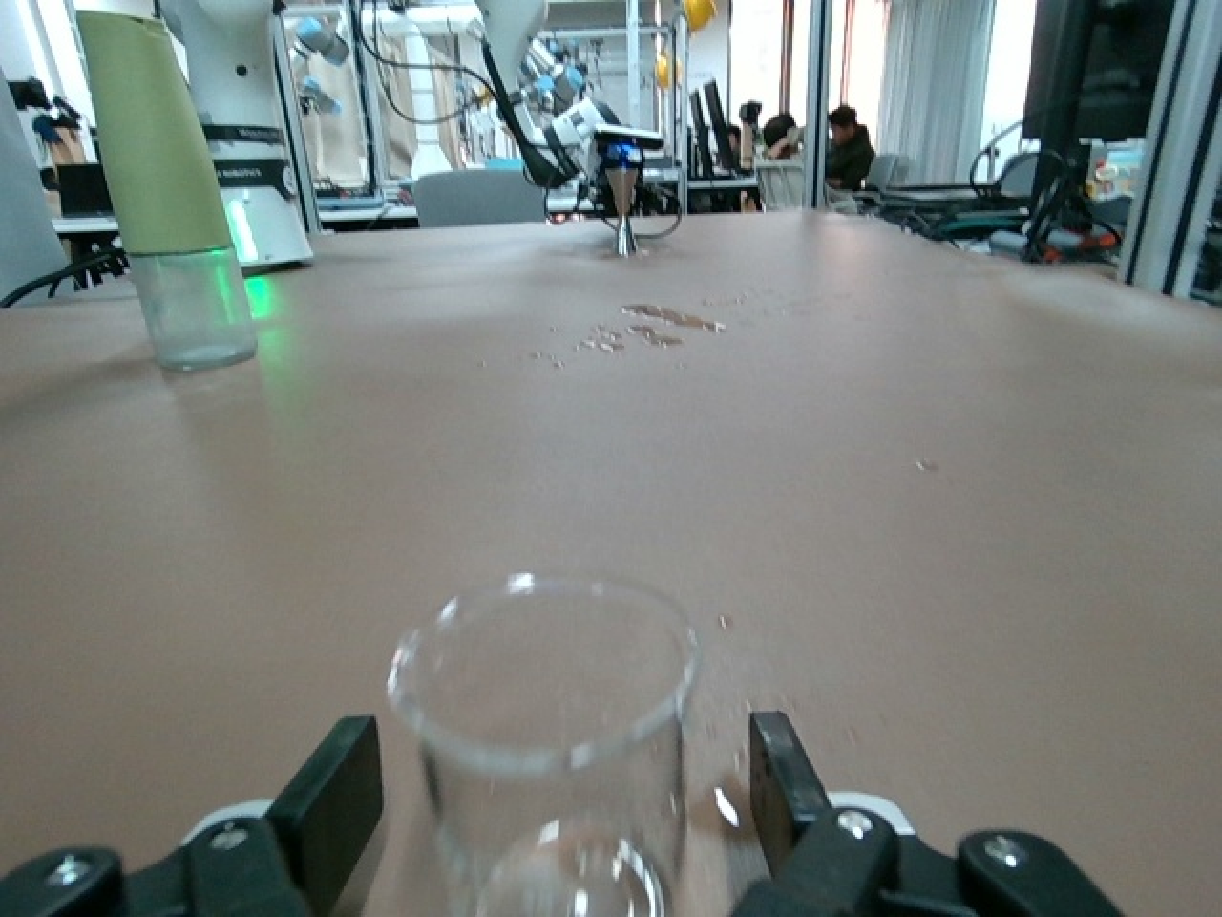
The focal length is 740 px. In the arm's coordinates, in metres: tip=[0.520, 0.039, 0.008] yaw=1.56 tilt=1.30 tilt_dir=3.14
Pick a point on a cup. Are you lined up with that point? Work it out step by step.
Cup: at (545, 736)
Going straight down, the gripper lands at: (569, 770)
Error right in the image ~ -0.007 m
Error up in the image ~ 0.018 m
Image right, in the arm's axes = (cos(yaw), sin(yaw)) = (cos(1.56), sin(1.56)) = (0.011, 1.000)
Image up, in the arm's axes = (-sin(yaw), cos(yaw)) = (-1.000, 0.011)
Move = error right * image right + error up * image up = -0.007 * (0.011, 1.000) + 0.018 * (-1.000, 0.011) = (-0.018, -0.007) m
Target = tip + move = (0.520, 0.039) + (-0.018, -0.007) = (0.502, 0.032) m
Distance to move = sqrt((-0.018)**2 + (-0.007)**2) = 0.019 m
Lined up (within 0.02 m)? 0.019 < 0.02, so yes
